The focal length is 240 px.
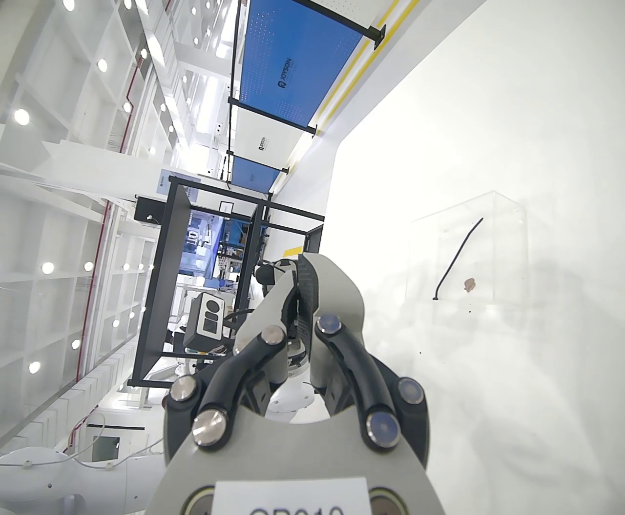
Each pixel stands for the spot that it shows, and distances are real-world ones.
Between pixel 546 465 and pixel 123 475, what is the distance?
0.590 meters

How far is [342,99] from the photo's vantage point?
2259 mm

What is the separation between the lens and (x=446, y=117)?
11.46 inches

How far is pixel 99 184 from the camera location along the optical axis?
10.323 ft

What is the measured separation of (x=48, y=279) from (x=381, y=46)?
5.044 metres

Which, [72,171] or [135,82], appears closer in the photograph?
[72,171]

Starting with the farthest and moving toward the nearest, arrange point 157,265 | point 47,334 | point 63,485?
point 47,334
point 157,265
point 63,485

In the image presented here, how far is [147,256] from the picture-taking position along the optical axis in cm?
512.9

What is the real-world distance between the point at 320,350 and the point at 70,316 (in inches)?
215.52

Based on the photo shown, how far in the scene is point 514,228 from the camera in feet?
0.650

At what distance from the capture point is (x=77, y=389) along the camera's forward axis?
3.684 metres

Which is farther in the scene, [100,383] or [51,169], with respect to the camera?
[100,383]

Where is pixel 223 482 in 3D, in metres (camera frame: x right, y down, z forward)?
(-0.018, 0.048, 0.051)

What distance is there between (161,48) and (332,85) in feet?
11.511

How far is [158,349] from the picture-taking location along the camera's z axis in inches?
40.94

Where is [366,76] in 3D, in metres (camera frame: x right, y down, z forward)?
(0.525, -1.613, 1.871)

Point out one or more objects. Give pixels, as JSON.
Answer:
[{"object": "clear plastic box", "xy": [507, 230]}]

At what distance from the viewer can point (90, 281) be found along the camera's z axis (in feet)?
13.603
